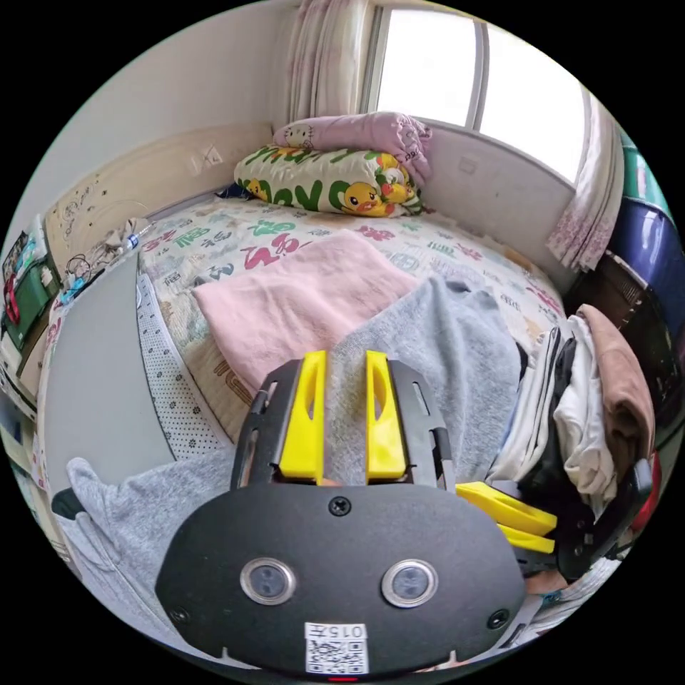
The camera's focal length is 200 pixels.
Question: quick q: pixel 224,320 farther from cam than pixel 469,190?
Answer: no

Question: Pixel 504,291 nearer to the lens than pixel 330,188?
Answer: yes

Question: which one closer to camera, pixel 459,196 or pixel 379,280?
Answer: Pixel 379,280, it seems.

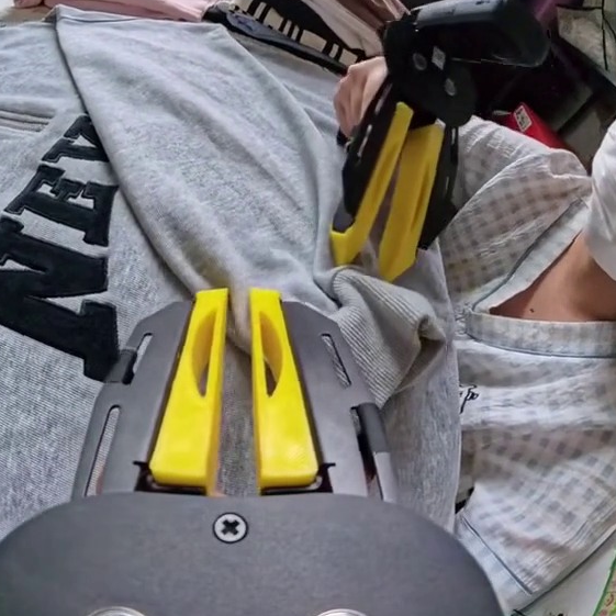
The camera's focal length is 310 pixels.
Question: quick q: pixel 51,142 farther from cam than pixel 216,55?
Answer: no

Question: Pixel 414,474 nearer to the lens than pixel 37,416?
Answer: no

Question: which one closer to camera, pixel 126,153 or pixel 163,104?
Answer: Pixel 126,153, it seems.

